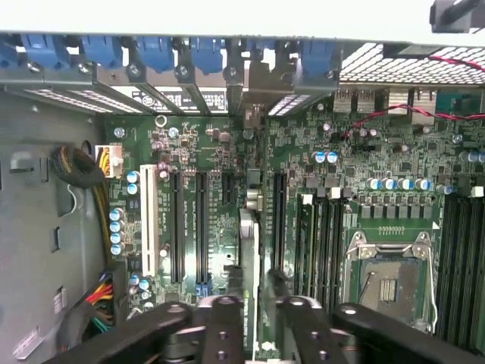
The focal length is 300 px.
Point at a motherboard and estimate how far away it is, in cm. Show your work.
Pixel: (317, 197)
Endpoints: (111, 238), (449, 223)
Span in pixels = √((449 - 111)² + (238 - 223)²) = 338 px
True span ≈ 27.6 cm
Depth = focal length · true span / span in pixels = 300 · 27.6 / 338 = 24.5 cm
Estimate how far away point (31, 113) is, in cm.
15.5
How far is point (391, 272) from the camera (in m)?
0.249
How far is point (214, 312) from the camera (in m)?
0.100
